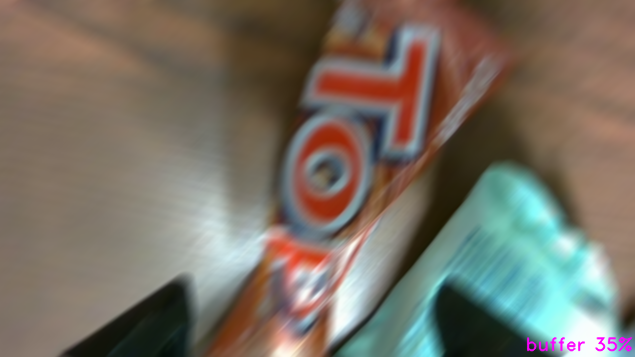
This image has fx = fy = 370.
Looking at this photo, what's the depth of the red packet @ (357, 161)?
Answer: The depth is 9.6 centimetres.
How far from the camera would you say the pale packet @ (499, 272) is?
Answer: The camera is 9.6 centimetres from the pale packet @ (499, 272).
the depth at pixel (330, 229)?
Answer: I'd say 9.8 centimetres.
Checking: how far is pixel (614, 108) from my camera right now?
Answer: 11.6 centimetres, roughly.
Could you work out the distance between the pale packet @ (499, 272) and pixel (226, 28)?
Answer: It's about 10.4 centimetres.
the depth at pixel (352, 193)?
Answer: Maybe 9.7 centimetres.
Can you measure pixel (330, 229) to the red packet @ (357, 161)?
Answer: That's roughly 2.0 centimetres.
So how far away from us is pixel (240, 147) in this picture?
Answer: The depth is 11.9 centimetres.
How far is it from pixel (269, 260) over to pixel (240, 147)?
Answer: Looks like 3.9 centimetres.
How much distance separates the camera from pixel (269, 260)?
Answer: 10.3 centimetres or so.
